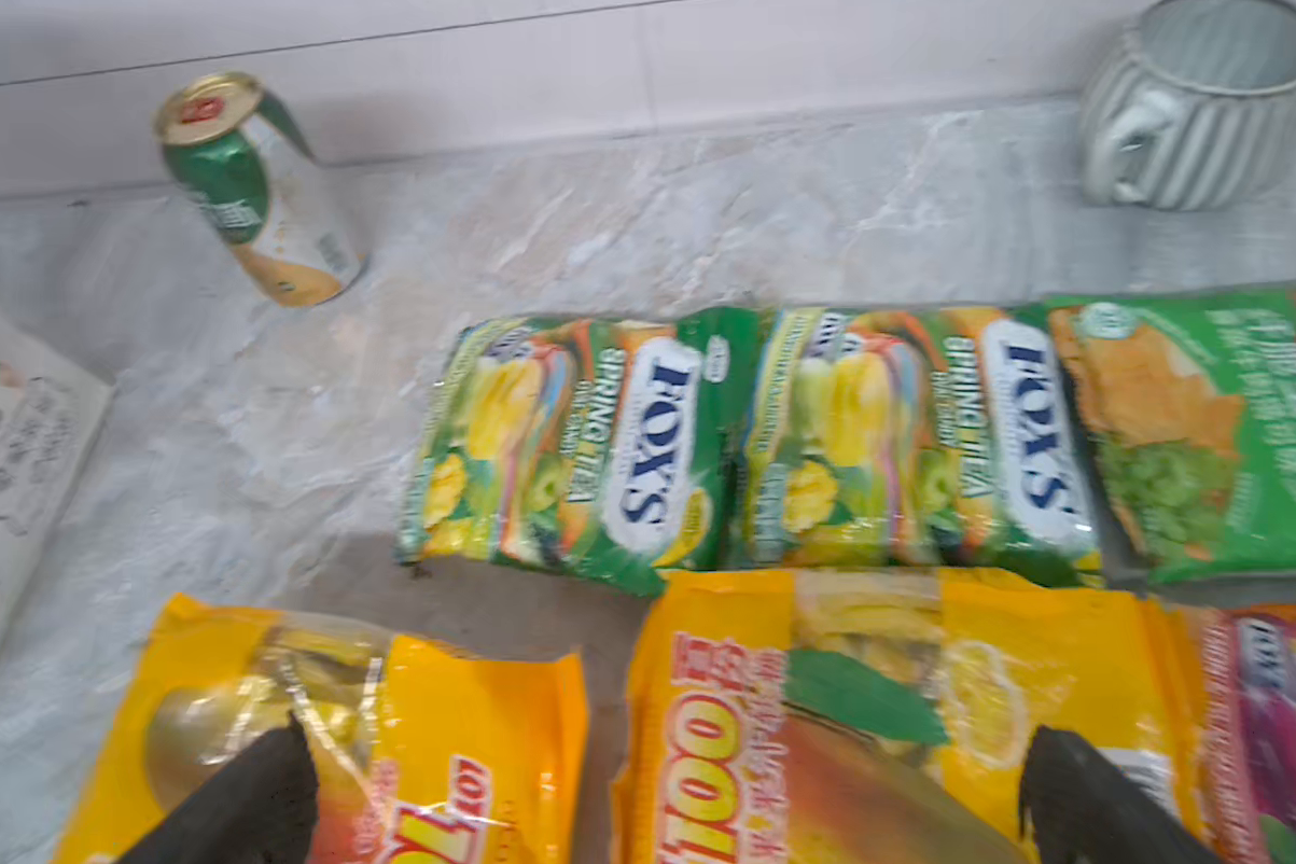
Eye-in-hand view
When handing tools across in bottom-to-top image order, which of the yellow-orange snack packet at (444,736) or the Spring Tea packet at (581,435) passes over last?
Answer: the Spring Tea packet
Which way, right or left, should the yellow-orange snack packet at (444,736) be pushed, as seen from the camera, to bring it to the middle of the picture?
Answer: right
